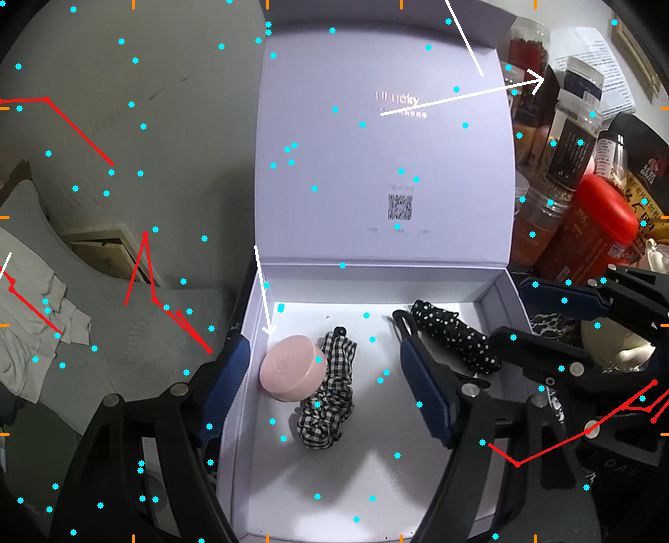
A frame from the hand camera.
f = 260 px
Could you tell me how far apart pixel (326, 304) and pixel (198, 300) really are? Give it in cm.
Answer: I get 50.2 centimeters.
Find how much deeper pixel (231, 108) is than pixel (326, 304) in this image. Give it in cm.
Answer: Just about 9.7 centimeters.
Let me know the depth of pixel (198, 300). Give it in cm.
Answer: It's 59.4 centimeters away.
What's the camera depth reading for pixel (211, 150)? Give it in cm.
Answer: The depth is 36.9 centimeters.
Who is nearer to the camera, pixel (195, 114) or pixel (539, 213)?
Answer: Pixel (539, 213), I think.
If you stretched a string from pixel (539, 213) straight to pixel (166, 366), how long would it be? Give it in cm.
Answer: I'd say 70.9 centimeters.
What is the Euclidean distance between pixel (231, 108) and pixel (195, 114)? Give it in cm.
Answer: About 6.7 centimeters apart.
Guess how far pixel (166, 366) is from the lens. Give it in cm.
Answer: 47.0 centimeters.
